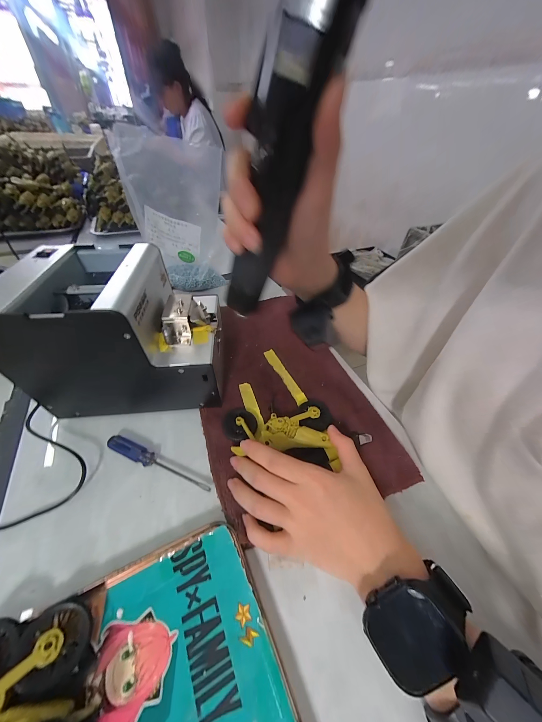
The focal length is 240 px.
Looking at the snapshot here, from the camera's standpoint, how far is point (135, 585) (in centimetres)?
18.4

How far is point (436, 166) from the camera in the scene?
129.2 centimetres

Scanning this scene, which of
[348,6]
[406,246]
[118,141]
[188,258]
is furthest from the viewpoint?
[406,246]

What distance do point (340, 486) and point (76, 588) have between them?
0.218m

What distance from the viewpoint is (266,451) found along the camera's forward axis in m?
0.212

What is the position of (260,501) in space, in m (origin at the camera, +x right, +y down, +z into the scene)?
(-0.008, 0.116, 0.197)

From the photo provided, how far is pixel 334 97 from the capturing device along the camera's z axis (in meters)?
0.122

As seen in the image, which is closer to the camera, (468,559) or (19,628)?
(19,628)

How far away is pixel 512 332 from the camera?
168mm

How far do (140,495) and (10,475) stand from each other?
0.136 meters

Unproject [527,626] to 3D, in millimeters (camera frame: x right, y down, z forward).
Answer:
(189, 196, 176)

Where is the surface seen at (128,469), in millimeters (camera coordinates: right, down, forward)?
(-142, 108, 238)

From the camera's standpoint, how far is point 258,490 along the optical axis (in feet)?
0.664

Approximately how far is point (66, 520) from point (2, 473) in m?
0.093

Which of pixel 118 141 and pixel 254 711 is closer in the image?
pixel 254 711

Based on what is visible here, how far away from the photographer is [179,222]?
0.382m

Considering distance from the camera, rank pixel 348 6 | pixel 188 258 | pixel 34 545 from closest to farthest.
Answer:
pixel 348 6 < pixel 34 545 < pixel 188 258

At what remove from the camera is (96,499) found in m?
0.223

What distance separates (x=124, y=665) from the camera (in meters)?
0.157

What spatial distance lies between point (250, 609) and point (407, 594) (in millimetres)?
111

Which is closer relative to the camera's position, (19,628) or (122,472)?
(19,628)

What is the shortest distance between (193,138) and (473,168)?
1.572 m

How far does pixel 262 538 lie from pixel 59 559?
166 millimetres
